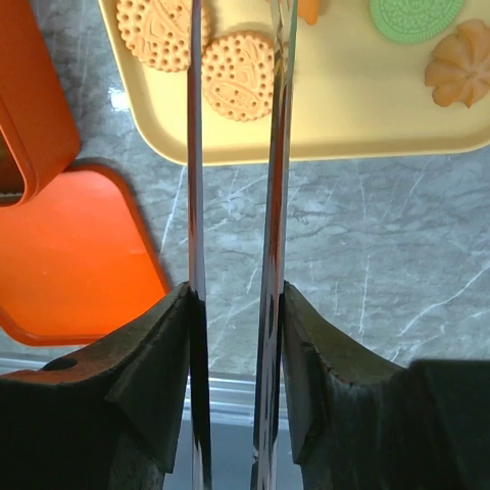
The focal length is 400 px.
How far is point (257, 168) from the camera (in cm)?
26.5
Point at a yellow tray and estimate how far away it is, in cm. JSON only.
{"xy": [363, 104], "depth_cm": 22.9}
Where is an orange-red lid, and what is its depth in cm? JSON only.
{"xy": [62, 267], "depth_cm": 34.2}
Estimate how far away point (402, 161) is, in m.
0.250
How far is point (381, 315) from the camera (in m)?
0.337
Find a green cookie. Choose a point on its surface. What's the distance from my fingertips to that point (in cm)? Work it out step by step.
Where the fingertips would meet: at (236, 292), depth: about 14.9 cm
Green cookie: at (407, 20), depth: about 19.5 cm
Ahead = object depth - fingertip depth = 19.5 - 14.9 = 4.6 cm
Right of the fingertips: about 8.3 cm
Down from the fingertips: about -12.7 cm
Total distance = sqrt(ahead^2 + right^2 + down^2) = sqrt(4.6^2 + 8.3^2 + (-12.7)^2) = 15.9 cm
